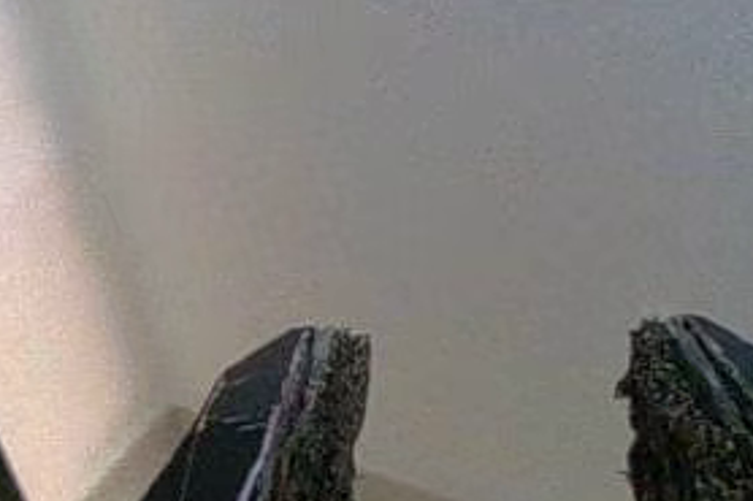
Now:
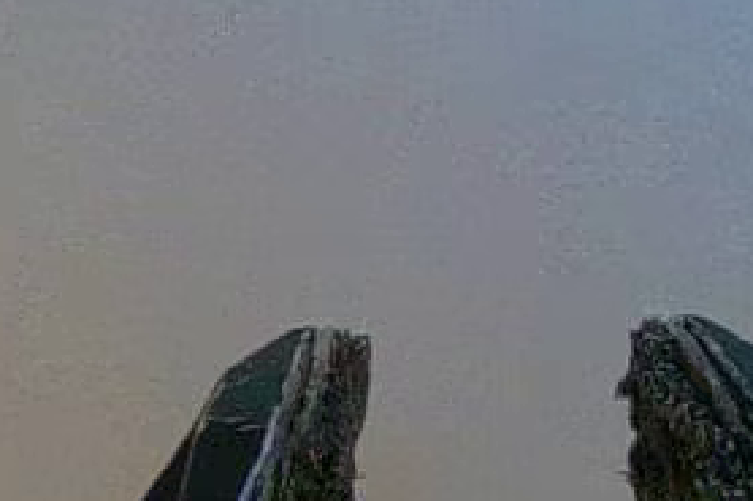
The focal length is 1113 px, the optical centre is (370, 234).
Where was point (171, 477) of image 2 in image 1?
on the gripper
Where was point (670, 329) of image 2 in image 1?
on the gripper
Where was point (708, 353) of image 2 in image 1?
on the gripper
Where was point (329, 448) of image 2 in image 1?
on the gripper
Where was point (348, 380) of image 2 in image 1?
on the gripper
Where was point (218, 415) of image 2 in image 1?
on the gripper
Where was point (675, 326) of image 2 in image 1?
on the gripper
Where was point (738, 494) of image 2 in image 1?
on the gripper
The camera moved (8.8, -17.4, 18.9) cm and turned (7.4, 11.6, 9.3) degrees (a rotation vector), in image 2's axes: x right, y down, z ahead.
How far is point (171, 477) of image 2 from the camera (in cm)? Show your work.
In image 1: it moves with the camera, so can't triangulate
Depth by eye: about 8.5 cm
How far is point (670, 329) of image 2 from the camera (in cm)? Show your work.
In image 1: it moves with the camera, so can't triangulate
Depth by eye: about 10.9 cm
